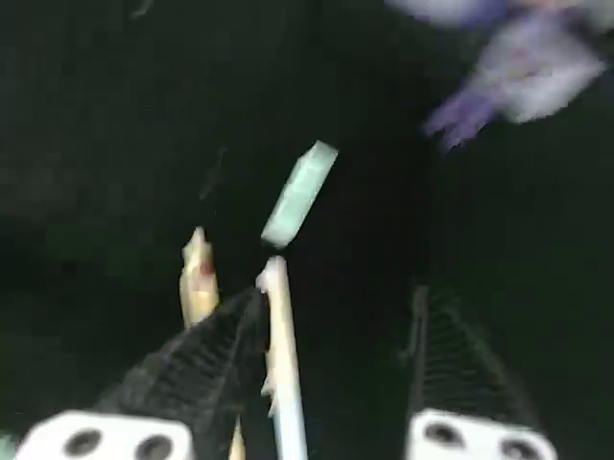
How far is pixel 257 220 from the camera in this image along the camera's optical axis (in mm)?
254

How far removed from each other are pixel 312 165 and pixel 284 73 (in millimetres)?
61

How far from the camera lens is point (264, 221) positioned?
254 mm

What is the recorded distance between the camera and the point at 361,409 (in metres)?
0.247

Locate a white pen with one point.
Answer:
(283, 355)

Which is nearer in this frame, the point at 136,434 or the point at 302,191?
the point at 136,434

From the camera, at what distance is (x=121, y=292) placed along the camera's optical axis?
0.236 metres

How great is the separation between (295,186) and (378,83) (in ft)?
0.288

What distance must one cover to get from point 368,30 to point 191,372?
256 millimetres

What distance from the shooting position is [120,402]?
0.082 m

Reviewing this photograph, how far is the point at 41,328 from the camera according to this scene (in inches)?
8.92

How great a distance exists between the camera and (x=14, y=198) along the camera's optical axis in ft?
0.761

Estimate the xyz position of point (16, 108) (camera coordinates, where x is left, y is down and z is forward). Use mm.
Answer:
(156, -65, 239)

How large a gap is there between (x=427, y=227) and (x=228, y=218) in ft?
0.401

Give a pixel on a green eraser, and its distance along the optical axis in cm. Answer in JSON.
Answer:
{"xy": [298, 193], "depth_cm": 25.9}

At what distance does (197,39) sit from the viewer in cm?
26.4

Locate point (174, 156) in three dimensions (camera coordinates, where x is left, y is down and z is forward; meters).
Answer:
(0.073, -0.040, 0.250)

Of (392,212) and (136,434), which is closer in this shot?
(136,434)

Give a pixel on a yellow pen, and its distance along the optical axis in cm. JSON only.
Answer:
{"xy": [197, 279], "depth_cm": 23.9}
